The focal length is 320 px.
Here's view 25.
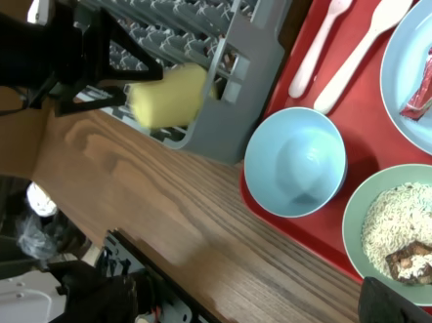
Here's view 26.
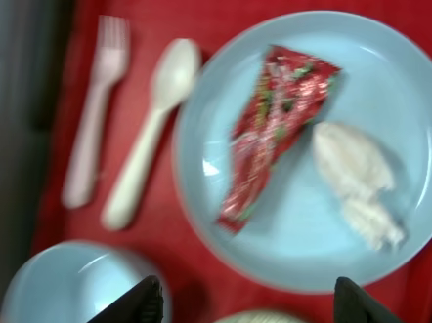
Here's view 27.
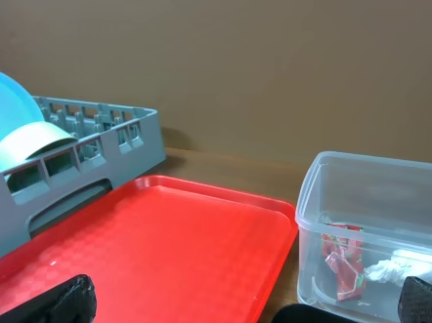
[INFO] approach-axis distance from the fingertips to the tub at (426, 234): 278 mm
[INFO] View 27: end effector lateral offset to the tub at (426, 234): right by 237 mm
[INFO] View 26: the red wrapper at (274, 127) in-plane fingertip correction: right by 18 mm and up by 9 mm
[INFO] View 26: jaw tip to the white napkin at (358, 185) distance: 125 mm
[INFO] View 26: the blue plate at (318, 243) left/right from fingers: right by 49 mm
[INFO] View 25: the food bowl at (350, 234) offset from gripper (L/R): right by 99 mm
